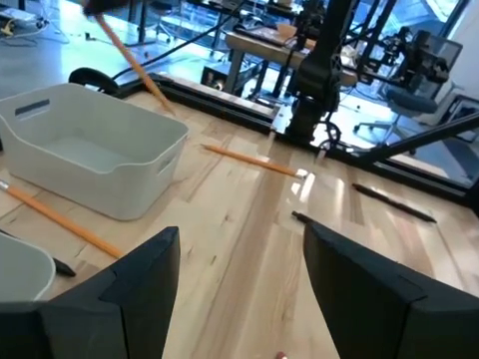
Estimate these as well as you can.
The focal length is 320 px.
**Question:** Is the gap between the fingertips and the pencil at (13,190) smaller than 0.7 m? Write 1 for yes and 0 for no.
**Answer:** 1

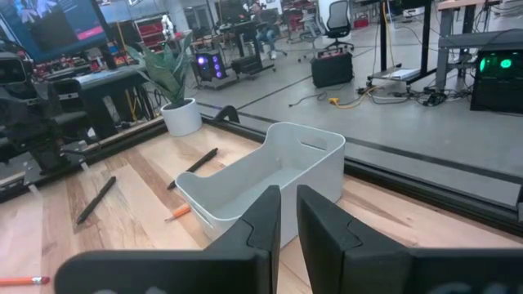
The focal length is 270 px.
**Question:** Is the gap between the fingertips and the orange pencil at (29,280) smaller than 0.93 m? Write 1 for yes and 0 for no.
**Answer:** 1

